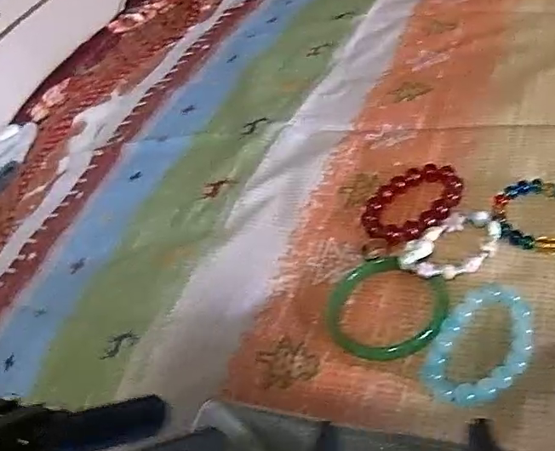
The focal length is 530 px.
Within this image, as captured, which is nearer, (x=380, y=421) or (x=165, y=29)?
(x=380, y=421)

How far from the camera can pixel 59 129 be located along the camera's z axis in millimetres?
784

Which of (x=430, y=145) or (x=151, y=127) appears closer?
(x=430, y=145)

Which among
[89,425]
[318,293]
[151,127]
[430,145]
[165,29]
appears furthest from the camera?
[165,29]

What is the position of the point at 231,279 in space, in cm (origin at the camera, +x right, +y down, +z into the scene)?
(-3.3, 3.8, 37.6)

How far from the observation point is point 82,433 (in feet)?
0.584

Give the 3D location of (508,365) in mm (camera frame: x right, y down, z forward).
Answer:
(119, 72, 246)

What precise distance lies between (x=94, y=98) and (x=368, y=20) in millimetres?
449

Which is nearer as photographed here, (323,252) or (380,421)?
(380,421)

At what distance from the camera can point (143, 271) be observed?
427mm

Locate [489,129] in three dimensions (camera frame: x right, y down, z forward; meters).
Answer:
(0.163, -0.080, 0.387)

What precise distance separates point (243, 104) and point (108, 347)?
30.5 centimetres

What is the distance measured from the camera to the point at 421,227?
339 mm

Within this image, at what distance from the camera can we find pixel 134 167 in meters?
0.572

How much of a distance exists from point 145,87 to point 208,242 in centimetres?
41.9

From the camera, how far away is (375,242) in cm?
35.1

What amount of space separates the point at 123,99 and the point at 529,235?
628 millimetres

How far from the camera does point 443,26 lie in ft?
1.777

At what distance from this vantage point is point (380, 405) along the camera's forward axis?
0.262 meters

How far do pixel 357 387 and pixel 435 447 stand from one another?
10.9 centimetres

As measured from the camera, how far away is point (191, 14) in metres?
0.926

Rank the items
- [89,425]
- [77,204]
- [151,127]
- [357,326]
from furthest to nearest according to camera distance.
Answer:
[151,127] → [77,204] → [357,326] → [89,425]

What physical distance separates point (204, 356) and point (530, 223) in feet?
0.752
